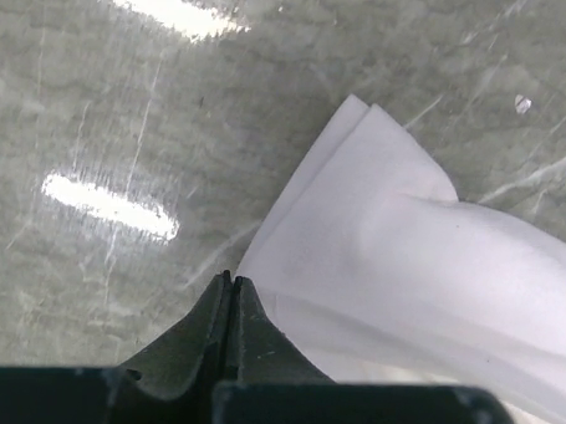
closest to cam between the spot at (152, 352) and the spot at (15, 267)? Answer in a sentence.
It looks like the spot at (152, 352) is nearer.
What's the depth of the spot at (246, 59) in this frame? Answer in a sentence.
I'd say 7.3 inches.
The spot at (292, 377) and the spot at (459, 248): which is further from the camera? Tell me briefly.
Looks like the spot at (459, 248).
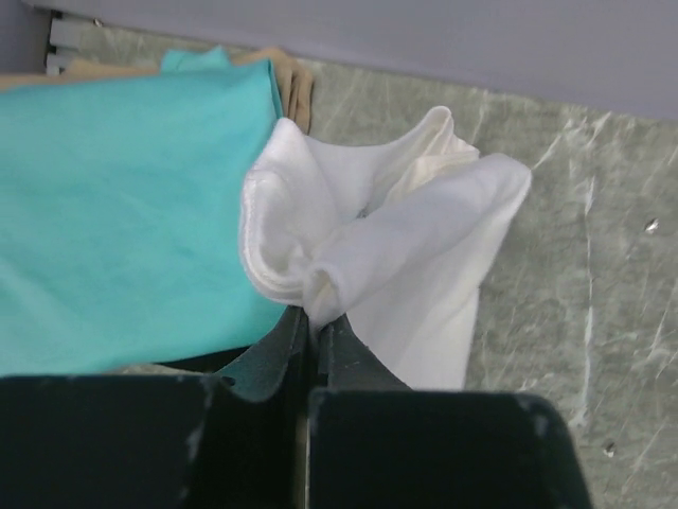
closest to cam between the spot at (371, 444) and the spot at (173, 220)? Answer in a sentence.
It looks like the spot at (371, 444) is nearer.
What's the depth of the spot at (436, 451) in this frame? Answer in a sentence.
I'd say 1.2 inches.
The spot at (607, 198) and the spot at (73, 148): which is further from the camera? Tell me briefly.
Looks like the spot at (607, 198).
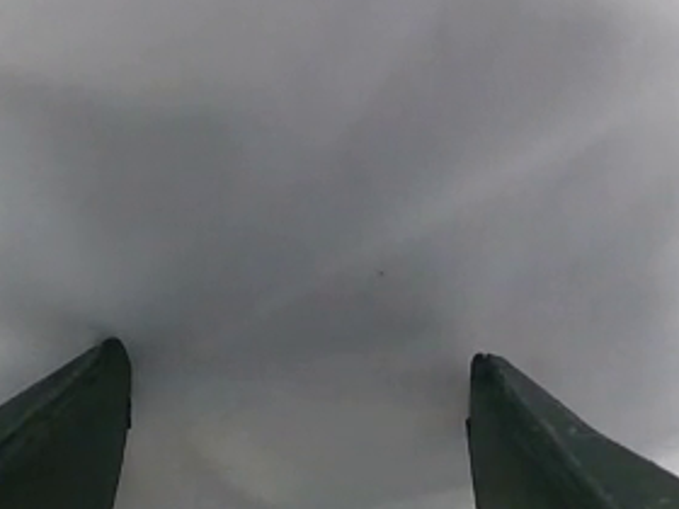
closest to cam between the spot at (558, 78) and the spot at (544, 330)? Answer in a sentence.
It looks like the spot at (558, 78) is nearer.
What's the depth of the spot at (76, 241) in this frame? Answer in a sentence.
I'd say 5.4 inches.
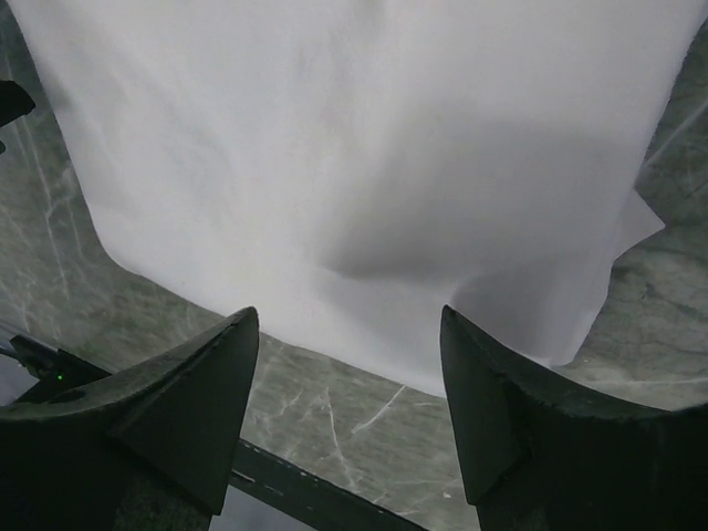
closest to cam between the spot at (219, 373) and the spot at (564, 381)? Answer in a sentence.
It looks like the spot at (564, 381) is nearer.
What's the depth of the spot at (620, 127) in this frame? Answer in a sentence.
I'd say 4.2 inches.
